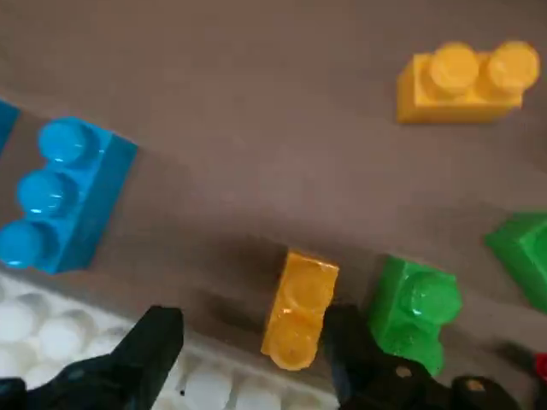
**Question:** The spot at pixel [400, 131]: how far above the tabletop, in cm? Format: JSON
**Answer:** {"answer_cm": 0.0}

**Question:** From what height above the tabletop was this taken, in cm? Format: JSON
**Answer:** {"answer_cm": 23.2}

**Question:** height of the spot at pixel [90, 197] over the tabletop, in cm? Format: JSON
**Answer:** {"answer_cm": 3.0}

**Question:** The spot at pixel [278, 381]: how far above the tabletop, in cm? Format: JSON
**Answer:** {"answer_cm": 2.3}

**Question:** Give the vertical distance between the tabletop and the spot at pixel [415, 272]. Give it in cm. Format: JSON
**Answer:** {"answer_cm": 3.7}

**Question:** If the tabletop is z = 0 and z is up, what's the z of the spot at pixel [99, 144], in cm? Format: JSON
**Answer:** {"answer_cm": 3.9}

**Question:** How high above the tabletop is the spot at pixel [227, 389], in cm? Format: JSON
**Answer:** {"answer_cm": 3.7}

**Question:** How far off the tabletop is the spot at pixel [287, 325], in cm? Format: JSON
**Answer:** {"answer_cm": 4.8}

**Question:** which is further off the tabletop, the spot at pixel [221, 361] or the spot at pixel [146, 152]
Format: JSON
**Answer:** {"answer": "spot at pixel [221, 361]"}

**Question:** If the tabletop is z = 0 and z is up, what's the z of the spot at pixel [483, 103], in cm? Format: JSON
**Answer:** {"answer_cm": 3.7}

